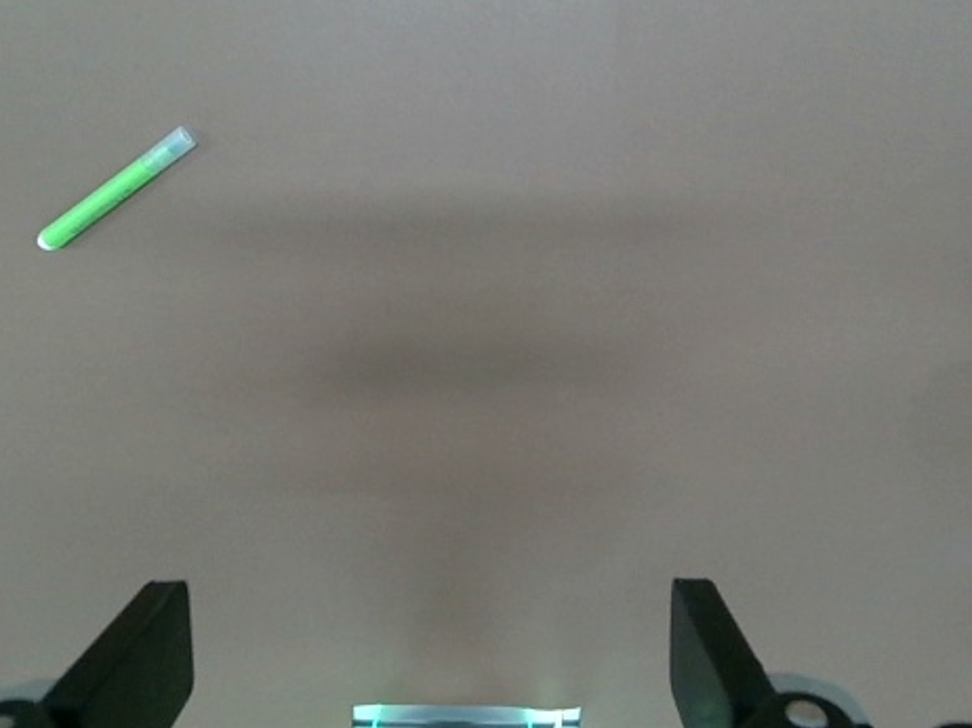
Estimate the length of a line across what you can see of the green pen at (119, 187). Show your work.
Actual span ~ 13.5 cm
Edges: (40, 247), (190, 134)
Apparent span = sqrt((190 - 40)**2 + (247 - 134)**2) = 188 px
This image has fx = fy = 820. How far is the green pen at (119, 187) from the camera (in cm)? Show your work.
Depth = focal length * actual span / apparent span = 820 * 13.5 / 188 = 58.9 cm
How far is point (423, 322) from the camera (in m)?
0.594
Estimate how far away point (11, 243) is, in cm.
57.4
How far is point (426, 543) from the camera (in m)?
0.652
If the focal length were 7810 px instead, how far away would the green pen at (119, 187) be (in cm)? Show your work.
Depth = focal length * actual span / apparent span = 7810 * 13.5 / 188 = 560.8 cm
